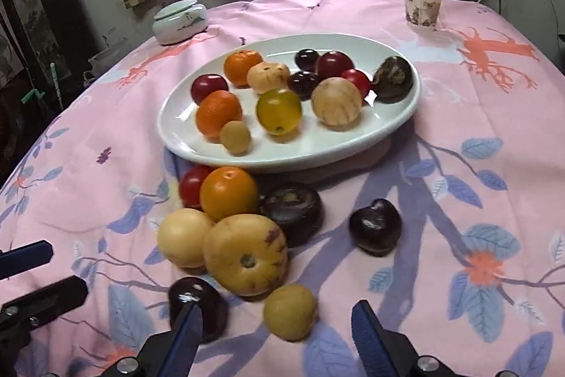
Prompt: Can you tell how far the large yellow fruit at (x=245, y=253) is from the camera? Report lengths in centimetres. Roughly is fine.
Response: 15 cm.

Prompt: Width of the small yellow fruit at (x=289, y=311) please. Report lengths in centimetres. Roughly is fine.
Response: 3 cm.

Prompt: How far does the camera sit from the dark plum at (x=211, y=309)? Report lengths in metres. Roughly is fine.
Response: 0.15 m.

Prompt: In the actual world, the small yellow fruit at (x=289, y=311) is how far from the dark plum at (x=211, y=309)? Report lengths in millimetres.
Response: 41 mm.

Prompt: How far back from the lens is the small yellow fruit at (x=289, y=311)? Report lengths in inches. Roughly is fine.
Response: 6 in.

